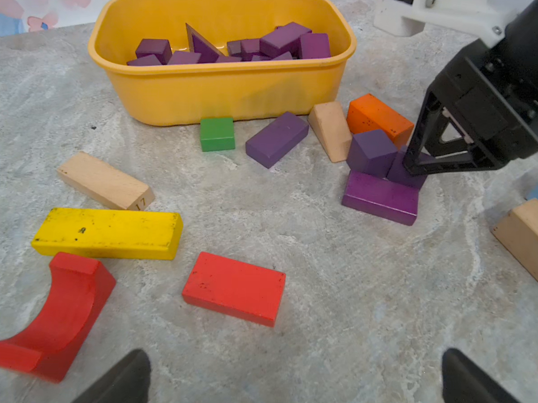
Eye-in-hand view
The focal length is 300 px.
Which way should the gripper move sideways to back away from the green cube at (217, 134), right or left, from the camera's view?
Right.

To come at the green cube at (217, 134) from its side facing away from the gripper, should you approach it from its left or right, in the camera's view?
Left.

